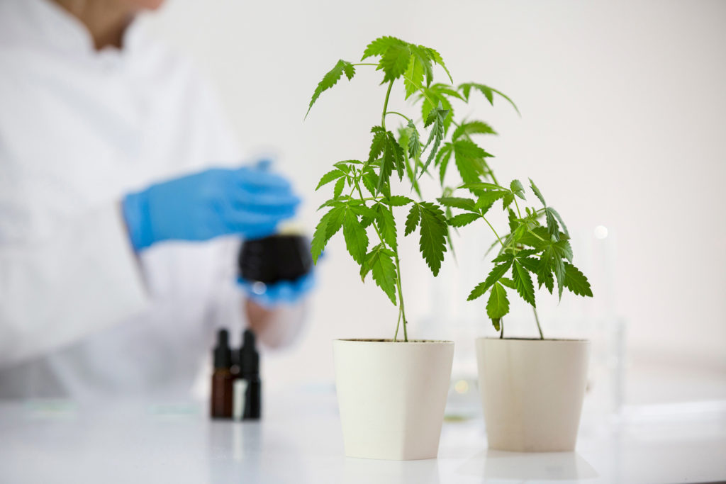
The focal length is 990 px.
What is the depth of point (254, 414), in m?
0.920
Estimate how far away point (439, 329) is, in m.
0.958
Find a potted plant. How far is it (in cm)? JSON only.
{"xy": [369, 234], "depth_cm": 67.0}
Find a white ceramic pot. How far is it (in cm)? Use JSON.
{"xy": [392, 396], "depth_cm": 64.3}
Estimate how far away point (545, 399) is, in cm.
69.0
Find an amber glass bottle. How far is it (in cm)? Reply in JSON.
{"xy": [222, 378], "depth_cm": 91.9}
